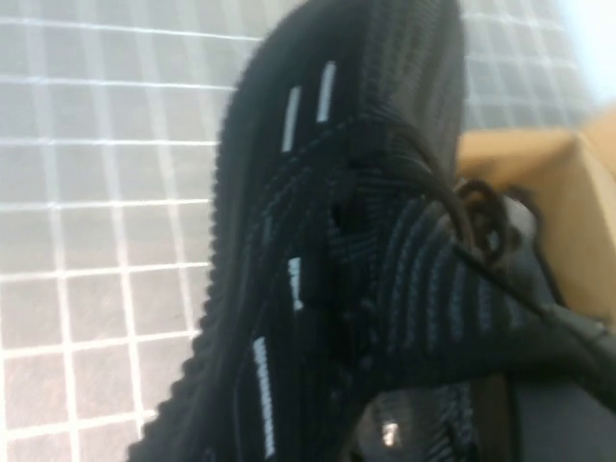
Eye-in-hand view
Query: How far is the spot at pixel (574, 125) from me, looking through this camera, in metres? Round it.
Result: 0.59 metres
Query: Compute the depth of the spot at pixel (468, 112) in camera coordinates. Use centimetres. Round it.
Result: 55 centimetres
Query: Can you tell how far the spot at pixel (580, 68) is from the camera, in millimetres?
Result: 599 millimetres
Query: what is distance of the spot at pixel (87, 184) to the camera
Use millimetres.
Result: 399 millimetres
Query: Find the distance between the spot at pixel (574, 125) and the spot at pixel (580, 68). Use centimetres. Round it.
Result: 6 centimetres
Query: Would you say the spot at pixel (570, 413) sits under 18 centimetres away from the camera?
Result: yes
